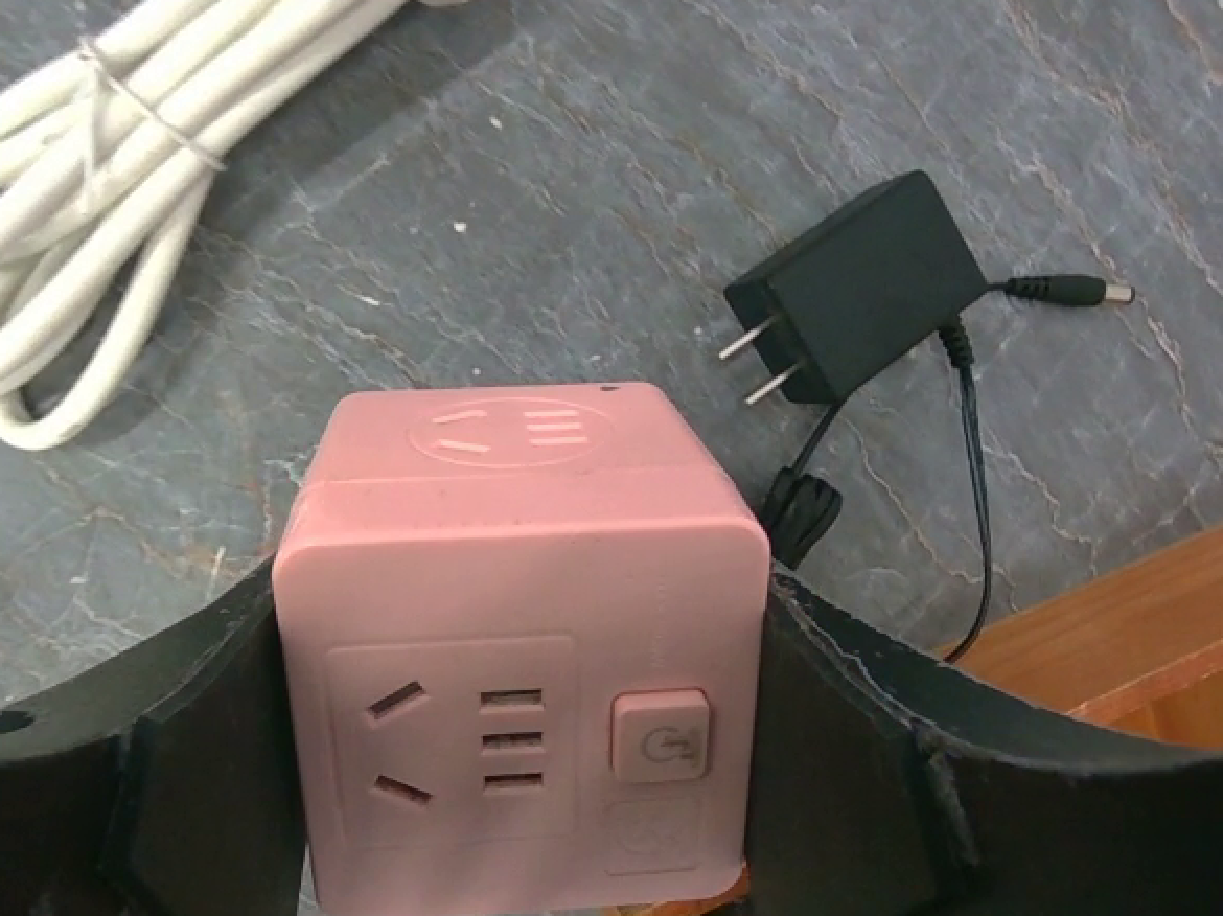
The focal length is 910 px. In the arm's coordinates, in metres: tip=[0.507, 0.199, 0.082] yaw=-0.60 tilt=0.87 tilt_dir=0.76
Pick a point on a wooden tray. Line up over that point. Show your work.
Wooden tray: at (1205, 594)
Spot straight below the gripper: (527, 554)
Offset right in the picture ≈ 0.187 m
Offset up in the picture ≈ -0.024 m
Picture right, in the arm's axes = (cos(yaw), sin(yaw)) = (cos(-0.60), sin(-0.60)) = (0.825, -0.565)
Picture up, in the arm's axes = (-sin(yaw), cos(yaw)) = (0.565, 0.825)
Move = offset right * picture right + offset up * picture up = 0.187 * (0.825, -0.565) + (-0.024) * (0.565, 0.825) = (0.141, -0.125) m
New position = tip + move = (0.507, 0.199) + (0.141, -0.125) = (0.648, 0.074) m
Length of the move = sqrt(0.141^2 + (-0.125)^2) = 0.188 m
Lined up before moving (within 0.02 m)? 0.188 >= 0.02, so no
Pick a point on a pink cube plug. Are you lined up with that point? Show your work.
Pink cube plug: at (513, 492)
Spot straight below the gripper: (527, 554)
Offset right in the picture ≈ -0.010 m
Offset up in the picture ≈ 0.014 m
Picture right, in the arm's axes = (cos(yaw), sin(yaw)) = (cos(-0.60), sin(-0.60)) = (0.825, -0.565)
Picture up, in the arm's axes = (-sin(yaw), cos(yaw)) = (0.565, 0.825)
Move = offset right * picture right + offset up * picture up = -0.010 * (0.825, -0.565) + 0.014 * (0.565, 0.825) = (0.000, 0.017) m
New position = tip + move = (0.507, 0.199) + (0.000, 0.017) = (0.507, 0.216) m
Length of the move = sqrt(0.000^2 + 0.017^2) = 0.017 m
Lined up (within 0.02 m)? 0.017 < 0.02, so yes
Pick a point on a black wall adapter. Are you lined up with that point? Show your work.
Black wall adapter: at (856, 293)
Spot straight below the gripper: (527, 554)
Offset right in the picture ≈ 0.087 m
Offset up in the picture ≈ 0.050 m
Picture right, in the arm's axes = (cos(yaw), sin(yaw)) = (cos(-0.60), sin(-0.60)) = (0.825, -0.565)
Picture up, in the arm's axes = (-sin(yaw), cos(yaw)) = (0.565, 0.825)
Move = offset right * picture right + offset up * picture up = 0.087 * (0.825, -0.565) + 0.050 * (0.565, 0.825) = (0.100, -0.008) m
New position = tip + move = (0.507, 0.199) + (0.100, -0.008) = (0.607, 0.191) m
Length of the move = sqrt(0.100^2 + (-0.008)^2) = 0.100 m
Lined up (within 0.02 m)? 0.100 >= 0.02, so no
